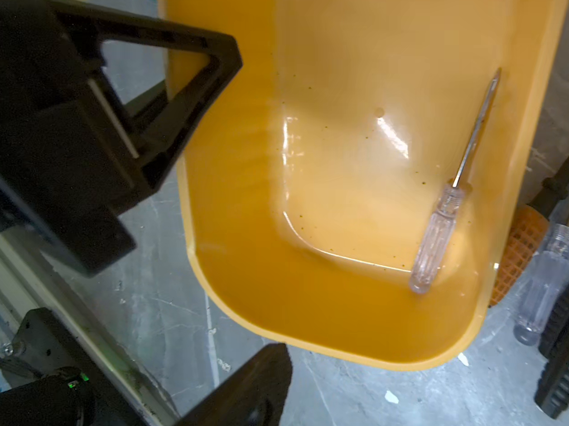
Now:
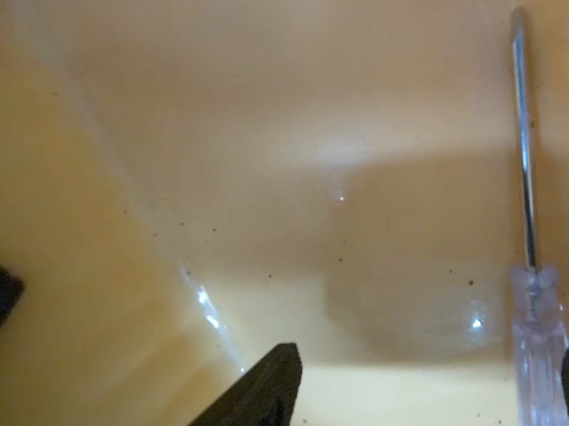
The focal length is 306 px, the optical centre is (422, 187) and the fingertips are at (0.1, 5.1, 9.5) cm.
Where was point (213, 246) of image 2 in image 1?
[305, 96]
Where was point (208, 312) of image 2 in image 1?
[284, 128]
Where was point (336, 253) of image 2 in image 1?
[366, 133]
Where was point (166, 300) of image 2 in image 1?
[268, 109]
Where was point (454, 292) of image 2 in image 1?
[414, 183]
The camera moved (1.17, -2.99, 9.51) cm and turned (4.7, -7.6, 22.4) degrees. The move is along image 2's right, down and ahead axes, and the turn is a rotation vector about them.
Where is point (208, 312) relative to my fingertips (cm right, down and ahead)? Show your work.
Same point in image 1: (284, 128)
Lens distortion: small
Without the rotation = (284, 128) rotated by (-4.7, 7.6, -22.4) degrees = (324, 201)
Disparity in x = 324 - 208 = 116 px
Pixels from centre = 324 - 422 = -98 px
Depth = (focal length · move right - pixels from centre · move ahead) / disparity = (306 · 1.17 - (-98) · 9.51) / 116 = (358.02 - (-931.98)) / 116 = 1290 / 116 = 11.1 cm
Right of the camera ≈ -7.8 cm
Down from the camera ≈ 4.3 cm
Offset = (right, down, depth) - fingertips = (-7.8, 4.3, 11.1) - (0.1, 5.1, 9.5) = (-7.9, -0.8, 1.6) cm
Is that point where the fingertips would close? no
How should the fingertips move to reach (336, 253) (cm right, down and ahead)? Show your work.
Same point in image 1: (366, 133)
Lens distortion: small, but non-square pixels can throw off triangulation
Depth by eye ≈ 11.4 cm
Right of the camera ≈ -3.2 cm
Down from the camera ≈ 2.3 cm
Offset = (right, down, depth) - fingertips = (-3.2, 2.3, 11.4) - (0.1, 5.1, 9.5) = (-3.3, -2.8, 1.9) cm
Is that point where the fingertips would close? no
